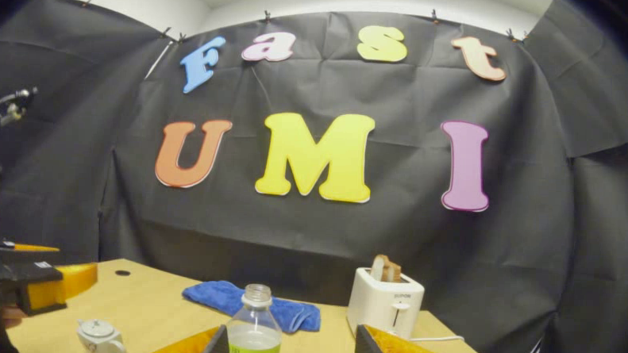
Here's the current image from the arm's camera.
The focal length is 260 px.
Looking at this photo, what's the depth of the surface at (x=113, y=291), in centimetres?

roughly 47.0cm

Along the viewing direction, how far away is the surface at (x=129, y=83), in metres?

roughly 1.081m

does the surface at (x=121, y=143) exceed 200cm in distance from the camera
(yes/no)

no

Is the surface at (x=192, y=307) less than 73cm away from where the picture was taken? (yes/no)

yes

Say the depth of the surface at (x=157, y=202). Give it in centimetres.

roughly 87.7cm

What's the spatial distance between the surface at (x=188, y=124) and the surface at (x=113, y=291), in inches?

roughly 31.0in

